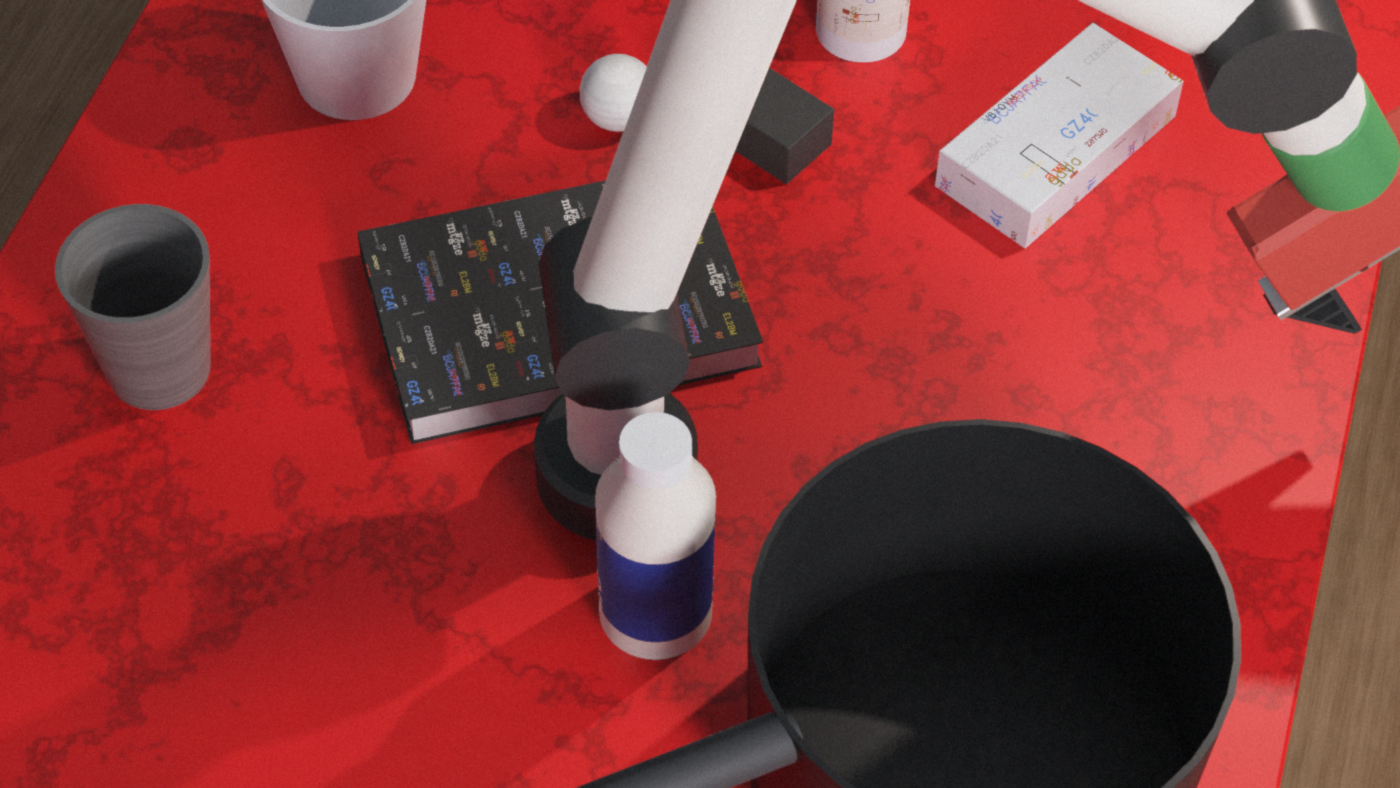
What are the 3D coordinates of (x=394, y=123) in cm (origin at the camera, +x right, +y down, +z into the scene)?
(-15.9, -14.1, 138.6)

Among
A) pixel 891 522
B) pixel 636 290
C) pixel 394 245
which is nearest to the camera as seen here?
pixel 636 290

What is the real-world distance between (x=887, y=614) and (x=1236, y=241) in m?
0.29

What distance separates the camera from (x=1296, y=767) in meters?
1.93

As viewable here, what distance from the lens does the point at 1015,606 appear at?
3.977 ft

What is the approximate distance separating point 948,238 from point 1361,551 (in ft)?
2.69

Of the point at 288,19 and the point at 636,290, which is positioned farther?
the point at 288,19

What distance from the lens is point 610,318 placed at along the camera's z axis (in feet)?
3.65

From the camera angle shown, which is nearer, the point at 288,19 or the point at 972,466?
the point at 972,466

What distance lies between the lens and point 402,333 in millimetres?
1279

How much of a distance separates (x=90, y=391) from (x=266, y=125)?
185 millimetres

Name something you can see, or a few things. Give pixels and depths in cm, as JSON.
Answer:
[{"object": "bottle", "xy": [655, 541], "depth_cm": 112.1}, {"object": "box", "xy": [1058, 134], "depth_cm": 134.9}]

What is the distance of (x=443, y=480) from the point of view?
125.4 cm

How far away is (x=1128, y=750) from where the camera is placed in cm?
116.9

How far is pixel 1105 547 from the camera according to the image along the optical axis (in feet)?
3.84

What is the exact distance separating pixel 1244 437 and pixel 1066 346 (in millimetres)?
97

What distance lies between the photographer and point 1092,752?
1.17m

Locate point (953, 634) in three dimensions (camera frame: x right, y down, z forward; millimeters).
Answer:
(115, 109, 1203)
